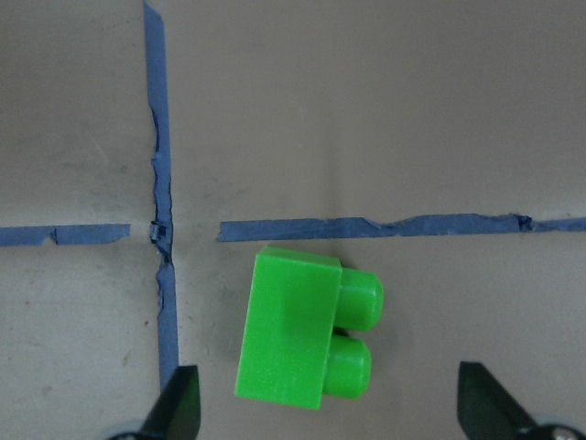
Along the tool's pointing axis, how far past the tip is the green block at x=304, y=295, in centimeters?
Approx. 2 cm

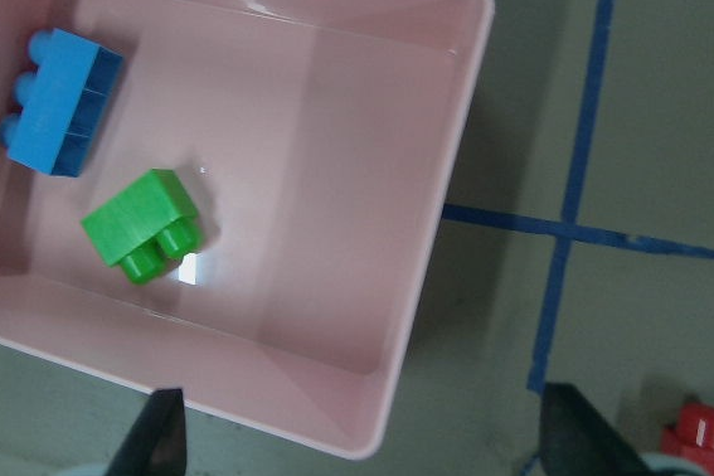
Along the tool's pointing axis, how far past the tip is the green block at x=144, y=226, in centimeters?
Approx. 21 cm

